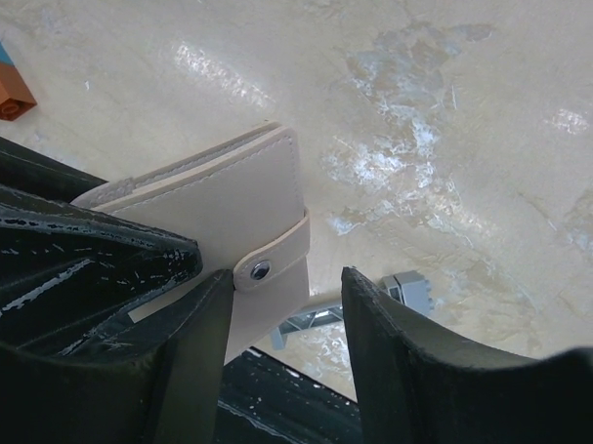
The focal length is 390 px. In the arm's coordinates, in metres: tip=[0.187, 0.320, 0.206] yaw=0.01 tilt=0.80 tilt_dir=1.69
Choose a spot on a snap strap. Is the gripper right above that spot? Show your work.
Snap strap: at (272, 265)
Going straight down, the gripper lands at: (288, 271)
Offset right in the picture ≈ -0.005 m
Offset up in the picture ≈ 0.003 m
Picture right, in the arm's axes = (cos(yaw), sin(yaw)) = (cos(0.01), sin(0.01)) = (1.000, 0.010)
Picture up, in the arm's axes = (-sin(yaw), cos(yaw)) = (-0.010, 1.000)
Move = offset right × picture right + offset up × picture up = -0.005 × (1.000, 0.010) + 0.003 × (-0.010, 1.000) = (-0.005, 0.003) m
New position = tip + move = (0.187, 0.320) + (-0.005, 0.003) = (0.182, 0.323) m
Length of the move = √((-0.005)² + 0.003²) = 0.006 m
Lined up (within 0.02 m)? 0.006 < 0.02, so yes
